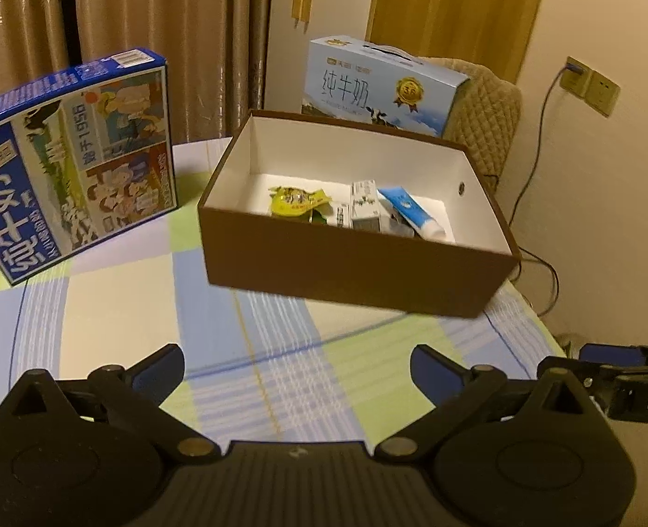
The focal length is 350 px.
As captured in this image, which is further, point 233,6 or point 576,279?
point 233,6

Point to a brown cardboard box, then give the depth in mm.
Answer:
(353,270), 360 mm

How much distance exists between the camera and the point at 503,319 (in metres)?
0.427

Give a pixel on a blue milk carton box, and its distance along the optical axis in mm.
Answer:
(65,159), 296 mm

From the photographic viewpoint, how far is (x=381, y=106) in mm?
545

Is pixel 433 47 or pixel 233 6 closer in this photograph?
pixel 433 47

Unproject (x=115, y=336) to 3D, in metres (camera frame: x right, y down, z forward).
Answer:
(-0.228, 0.081, 0.325)

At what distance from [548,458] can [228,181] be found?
432 millimetres

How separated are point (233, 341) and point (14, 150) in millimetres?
323

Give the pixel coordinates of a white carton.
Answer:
[365,201]

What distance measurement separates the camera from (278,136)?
508 millimetres

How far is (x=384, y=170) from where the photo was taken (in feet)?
1.783

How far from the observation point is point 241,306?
384 millimetres

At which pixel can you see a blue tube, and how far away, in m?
(409,208), 0.494 m

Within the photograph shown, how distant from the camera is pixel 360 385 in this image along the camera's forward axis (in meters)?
0.341

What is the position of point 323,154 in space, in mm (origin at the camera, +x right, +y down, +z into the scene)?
(1, -171, 529)

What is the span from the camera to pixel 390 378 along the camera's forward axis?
1.154ft

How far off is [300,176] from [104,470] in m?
0.549

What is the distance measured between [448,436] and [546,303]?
3.320 ft

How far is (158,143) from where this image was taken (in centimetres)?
38.1

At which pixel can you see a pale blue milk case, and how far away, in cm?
(381, 91), 52.8 cm

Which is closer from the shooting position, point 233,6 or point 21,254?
point 21,254

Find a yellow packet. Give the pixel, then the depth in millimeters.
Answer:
(300,199), 468 millimeters
